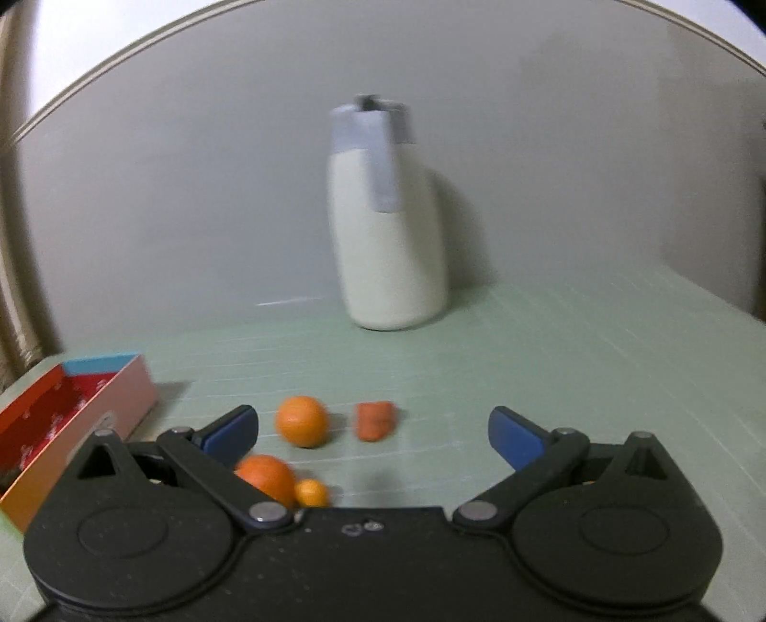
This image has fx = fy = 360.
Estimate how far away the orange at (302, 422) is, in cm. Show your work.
Actual span ≈ 3.9 cm
Endpoints: (275, 422), (329, 422)
Span in pixels = 329 − 275 = 54 px
Distance from the camera = focal length × actual span / span in pixels = 360 × 3.9 / 54 = 26.0 cm
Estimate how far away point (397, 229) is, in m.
0.37
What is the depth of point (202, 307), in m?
0.55
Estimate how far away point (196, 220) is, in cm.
50.1
